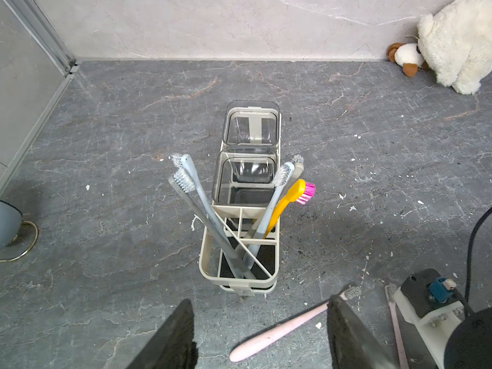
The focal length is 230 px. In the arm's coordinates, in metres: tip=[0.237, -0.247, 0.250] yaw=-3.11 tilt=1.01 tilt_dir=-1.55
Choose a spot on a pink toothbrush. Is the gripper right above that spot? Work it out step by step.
Pink toothbrush: pixel (273, 337)
Spot straight below the gripper: (257, 325)
Error right in the picture: about 0.021 m
Error up in the picture: about -0.012 m
Picture right, in the arm's axes = (cos(yaw), sin(yaw)) = (cos(-3.11), sin(-3.11)) = (-1.000, -0.032)
Picture up, in the arm's axes = (-sin(yaw), cos(yaw)) = (0.032, -1.000)
Move = error right * picture right + error up * picture up = 0.021 * (-1.000, -0.032) + (-0.012) * (0.032, -1.000) = (-0.021, 0.011) m
Goal = tip + move = (0.237, -0.247) + (-0.021, 0.011) = (0.216, -0.236) m
Distance to move = sqrt((-0.021)^2 + 0.011^2) = 0.024 m
Lined up (within 0.02 m)? 0.024 >= 0.02, so no
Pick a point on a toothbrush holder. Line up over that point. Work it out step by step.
Toothbrush holder: pixel (203, 252)
Spot straight below the gripper: (257, 325)
Error right in the picture: about -0.055 m
Error up in the picture: about 0.058 m
Picture right, in the arm's axes = (cos(yaw), sin(yaw)) = (cos(-3.11), sin(-3.11)) = (-1.000, -0.032)
Picture up, in the arm's axes = (-sin(yaw), cos(yaw)) = (0.032, -1.000)
Move = error right * picture right + error up * picture up = -0.055 * (-1.000, -0.032) + 0.058 * (0.032, -1.000) = (0.057, -0.056) m
Goal = tip + move = (0.237, -0.247) + (0.057, -0.056) = (0.294, -0.303) m
Distance to move = sqrt(0.057^2 + (-0.056)^2) = 0.080 m
Lined up to begin with (within 0.02 m)? 0.080 >= 0.02, so no
